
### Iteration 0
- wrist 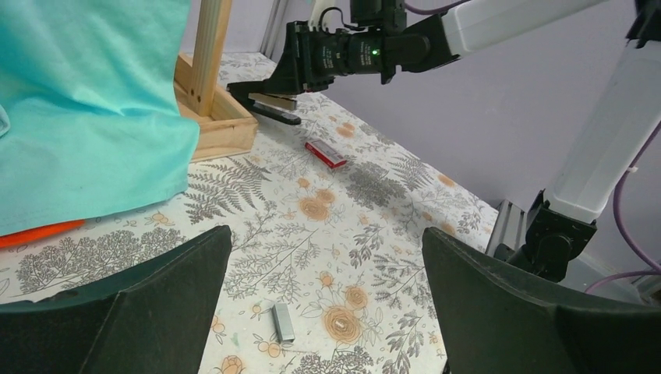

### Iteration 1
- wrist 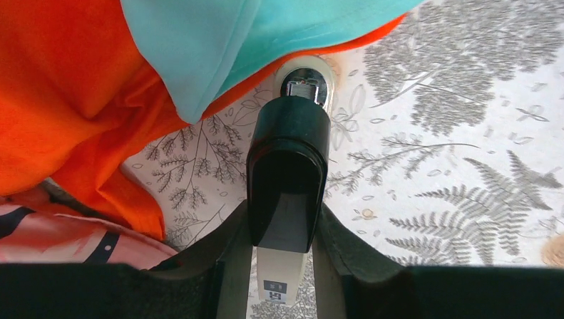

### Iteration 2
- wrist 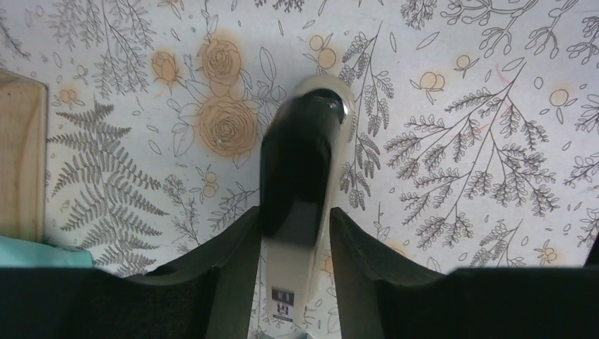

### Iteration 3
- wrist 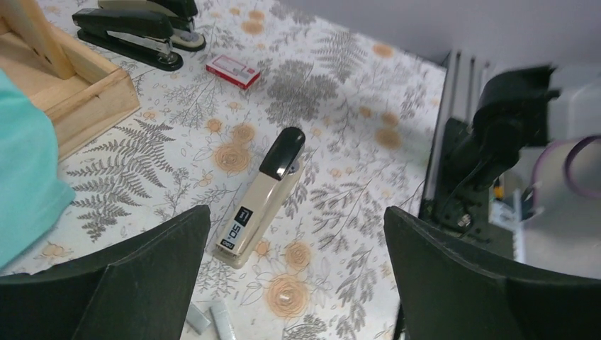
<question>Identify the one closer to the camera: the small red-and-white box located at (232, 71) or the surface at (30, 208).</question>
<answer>the surface at (30, 208)</answer>
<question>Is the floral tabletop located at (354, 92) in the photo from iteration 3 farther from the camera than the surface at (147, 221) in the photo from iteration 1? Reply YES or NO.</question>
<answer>YES</answer>
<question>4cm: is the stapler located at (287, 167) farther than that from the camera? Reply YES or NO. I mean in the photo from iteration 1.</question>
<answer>YES</answer>
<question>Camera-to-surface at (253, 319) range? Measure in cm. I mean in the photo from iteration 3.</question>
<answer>27.7cm</answer>
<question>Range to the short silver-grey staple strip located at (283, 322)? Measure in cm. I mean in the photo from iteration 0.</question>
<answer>31.0cm</answer>
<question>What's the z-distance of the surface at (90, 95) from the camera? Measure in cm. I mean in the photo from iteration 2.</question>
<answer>21.3cm</answer>
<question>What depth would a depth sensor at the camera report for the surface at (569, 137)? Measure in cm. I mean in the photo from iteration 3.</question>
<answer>28.8cm</answer>
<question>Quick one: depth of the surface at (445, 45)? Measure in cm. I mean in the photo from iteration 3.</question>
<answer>61.4cm</answer>
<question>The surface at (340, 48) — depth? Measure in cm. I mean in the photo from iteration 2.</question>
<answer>17.8cm</answer>
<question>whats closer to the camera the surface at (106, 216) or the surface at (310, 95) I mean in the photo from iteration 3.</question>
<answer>the surface at (106, 216)</answer>
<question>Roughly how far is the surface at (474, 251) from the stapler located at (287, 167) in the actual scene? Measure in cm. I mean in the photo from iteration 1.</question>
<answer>22.7cm</answer>
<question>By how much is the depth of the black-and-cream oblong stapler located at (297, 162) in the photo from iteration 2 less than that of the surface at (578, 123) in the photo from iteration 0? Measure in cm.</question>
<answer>52.9cm</answer>
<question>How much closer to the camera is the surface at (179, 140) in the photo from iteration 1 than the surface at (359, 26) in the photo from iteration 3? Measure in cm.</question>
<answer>39.4cm</answer>
